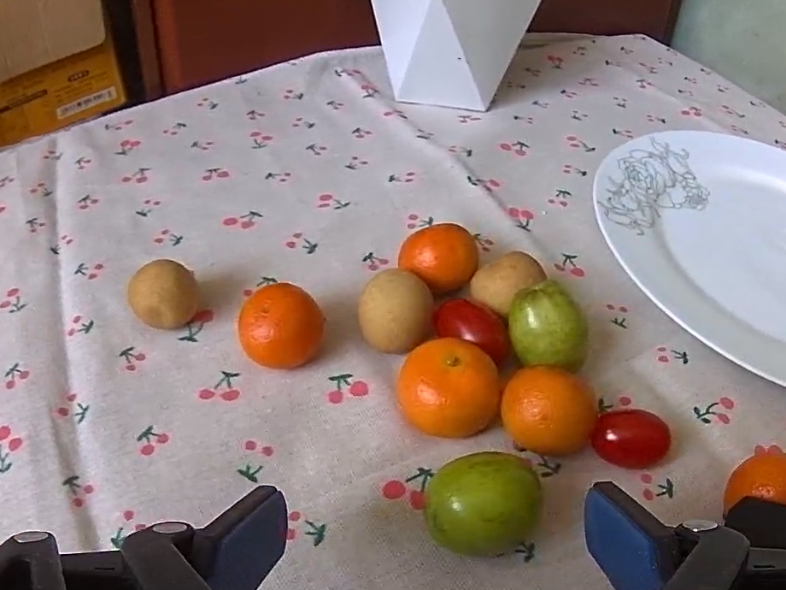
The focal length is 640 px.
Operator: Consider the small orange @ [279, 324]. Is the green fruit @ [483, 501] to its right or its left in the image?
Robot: Right.
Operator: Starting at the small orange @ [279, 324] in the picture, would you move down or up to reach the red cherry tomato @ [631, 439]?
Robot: Down.
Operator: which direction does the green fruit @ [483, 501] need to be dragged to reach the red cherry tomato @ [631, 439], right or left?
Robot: Right.
